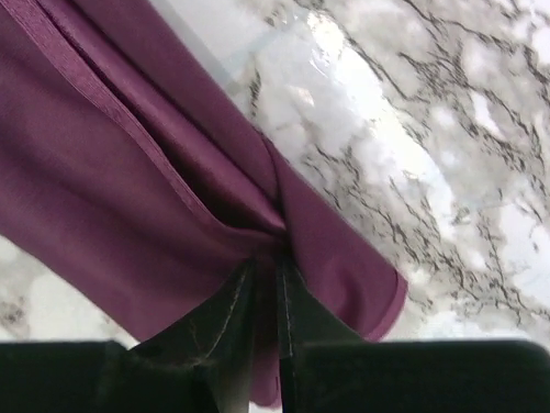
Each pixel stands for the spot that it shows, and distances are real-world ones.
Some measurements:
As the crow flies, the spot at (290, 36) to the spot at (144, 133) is 5cm.
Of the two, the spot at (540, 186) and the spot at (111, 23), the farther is the spot at (540, 186).
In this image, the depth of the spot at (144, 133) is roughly 13cm.
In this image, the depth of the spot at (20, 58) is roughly 12cm.
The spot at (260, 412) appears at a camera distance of 21cm.
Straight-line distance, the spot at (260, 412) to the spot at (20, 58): 18cm.
